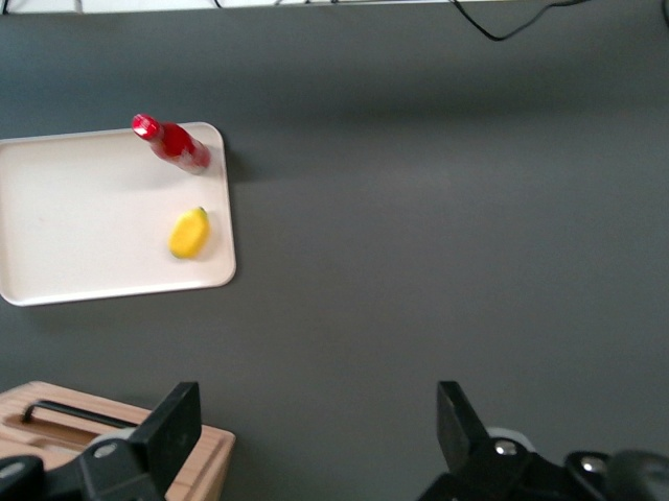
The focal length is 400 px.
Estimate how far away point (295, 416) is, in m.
0.665
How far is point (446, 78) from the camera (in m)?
0.681
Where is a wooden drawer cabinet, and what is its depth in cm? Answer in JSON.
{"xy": [212, 457], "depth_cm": 55.7}
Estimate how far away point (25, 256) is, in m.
0.644
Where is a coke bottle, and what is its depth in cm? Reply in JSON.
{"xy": [171, 144], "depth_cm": 52.6}
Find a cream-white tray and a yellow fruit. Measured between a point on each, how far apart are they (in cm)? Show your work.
Cream-white tray: pixel (84, 219), depth ≈ 64.9 cm
Yellow fruit: pixel (190, 234), depth ≈ 63.0 cm
Gap in the image plane ≈ 18.4 cm
Depth gap = 64.9 − 63.0 = 1.9 cm
Total distance = √(gap in the image plane² + depth gap²) = √(18.4² + 1.9²) = 18.5 cm
